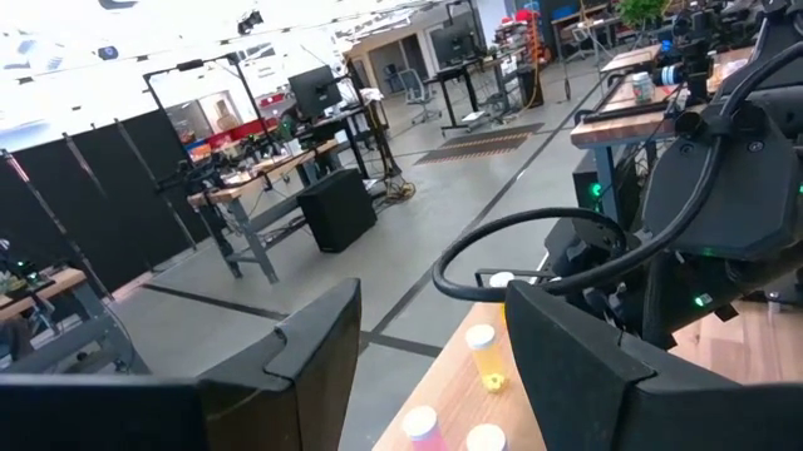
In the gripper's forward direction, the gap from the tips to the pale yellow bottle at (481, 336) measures 22.1 cm.
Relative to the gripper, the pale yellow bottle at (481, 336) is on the right.
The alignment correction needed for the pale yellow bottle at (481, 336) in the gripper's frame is 6.0 cm to the right and 16.5 cm down.
